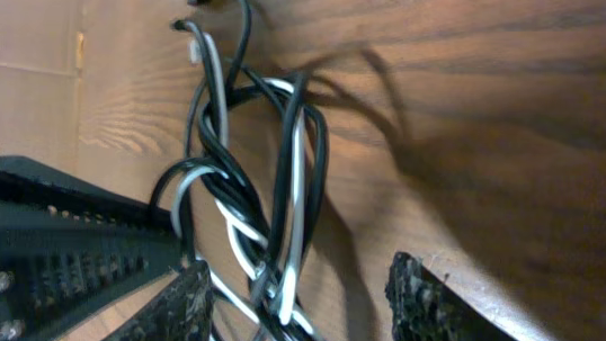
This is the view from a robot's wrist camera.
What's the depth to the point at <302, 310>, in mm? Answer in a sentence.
Looking through the camera, the point at <302, 310> is about 164 millimetres away.
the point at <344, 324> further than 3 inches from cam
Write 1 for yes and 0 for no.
1
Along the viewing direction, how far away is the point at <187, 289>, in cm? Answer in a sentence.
Along the camera's viewing axis, the point at <187, 289> is 8.2 centimetres out.
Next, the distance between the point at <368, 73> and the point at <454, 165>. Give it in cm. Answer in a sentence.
The vector from the point at <368, 73> to the point at <454, 165> has a length of 4.9 centimetres.
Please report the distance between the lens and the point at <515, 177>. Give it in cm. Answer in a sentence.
The point at <515, 177> lies at roughly 9.9 centimetres from the camera.
